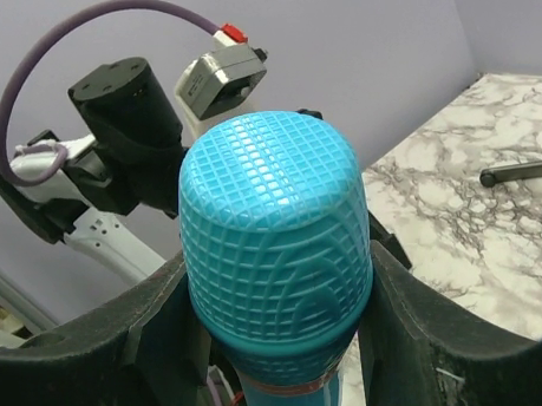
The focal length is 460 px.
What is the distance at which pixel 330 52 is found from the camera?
903 millimetres

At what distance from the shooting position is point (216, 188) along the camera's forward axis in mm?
80

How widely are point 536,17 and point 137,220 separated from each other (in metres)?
0.839

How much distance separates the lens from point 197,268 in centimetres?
8.8

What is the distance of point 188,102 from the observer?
29.7 centimetres

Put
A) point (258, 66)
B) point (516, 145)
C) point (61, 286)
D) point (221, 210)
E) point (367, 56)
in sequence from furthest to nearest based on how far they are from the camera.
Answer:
point (367, 56)
point (61, 286)
point (516, 145)
point (258, 66)
point (221, 210)

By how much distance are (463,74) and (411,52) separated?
0.547 ft

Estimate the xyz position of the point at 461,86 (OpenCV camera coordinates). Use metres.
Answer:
(0.451, -0.276, 1.055)

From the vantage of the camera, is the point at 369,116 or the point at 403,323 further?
the point at 369,116

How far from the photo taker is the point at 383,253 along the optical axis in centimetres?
12.4

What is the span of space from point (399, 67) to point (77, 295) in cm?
78.6

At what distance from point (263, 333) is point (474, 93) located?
1.016 m

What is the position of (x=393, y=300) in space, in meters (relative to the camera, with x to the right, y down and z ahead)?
(0.025, 0.019, 0.091)

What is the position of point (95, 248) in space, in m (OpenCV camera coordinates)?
(-0.224, 0.058, 0.614)

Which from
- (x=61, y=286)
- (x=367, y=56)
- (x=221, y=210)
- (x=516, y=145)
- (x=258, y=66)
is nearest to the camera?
(x=221, y=210)

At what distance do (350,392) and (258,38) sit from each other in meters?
0.610

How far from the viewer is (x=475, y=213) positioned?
70.1 centimetres

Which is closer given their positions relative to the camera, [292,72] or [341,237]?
[341,237]

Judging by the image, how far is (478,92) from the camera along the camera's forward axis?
3.148 feet

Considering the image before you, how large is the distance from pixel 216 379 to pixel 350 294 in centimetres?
68.1

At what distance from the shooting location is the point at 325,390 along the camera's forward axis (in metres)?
0.120

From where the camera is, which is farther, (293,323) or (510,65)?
(510,65)

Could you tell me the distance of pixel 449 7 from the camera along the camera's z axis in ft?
3.200
